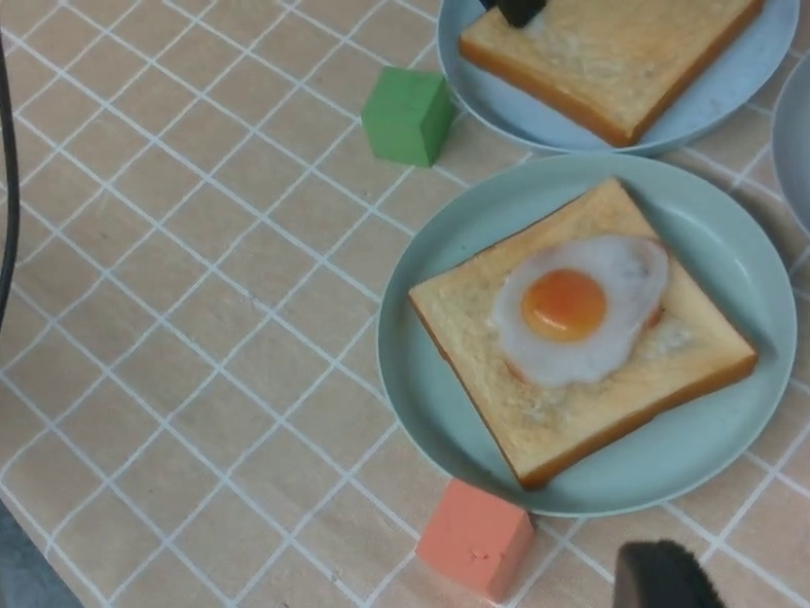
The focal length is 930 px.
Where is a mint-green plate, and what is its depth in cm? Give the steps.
Pixel: (670, 456)
Endpoints: (406, 250), (771, 415)
Size in the image = √((771 − 406)² + (415 − 250)²) = 401 px
True size ≈ 18.5 cm
Distance = focal length × true size / size in the image = 930 × 18.5 / 401 = 42.9 cm
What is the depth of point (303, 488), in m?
0.44
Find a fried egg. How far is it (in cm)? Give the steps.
Pixel: (579, 296)
Endpoints: (495, 327), (661, 297)
Size in the image = √((661 − 495)² + (327 − 297)²) = 169 px
True size ≈ 7.4 cm
Distance = focal length × true size / size in the image = 930 × 7.4 / 169 = 40.7 cm
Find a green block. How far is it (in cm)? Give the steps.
Pixel: (409, 111)
Endpoints: (397, 161), (418, 71)
Size in the image = √((418 − 397)² + (161 − 71)²) = 92 px
True size ≈ 4.7 cm
Distance = focal length × true size / size in the image = 930 × 4.7 / 92 = 47.5 cm
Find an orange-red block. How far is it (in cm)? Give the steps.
Pixel: (478, 533)
Endpoints: (431, 516), (521, 561)
Size in the image = √((521 − 431)² + (561 − 516)²) = 101 px
True size ≈ 4.3 cm
Distance = focal length × true size / size in the image = 930 × 4.3 / 101 = 39.6 cm
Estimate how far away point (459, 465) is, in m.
0.42
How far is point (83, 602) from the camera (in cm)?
45.1
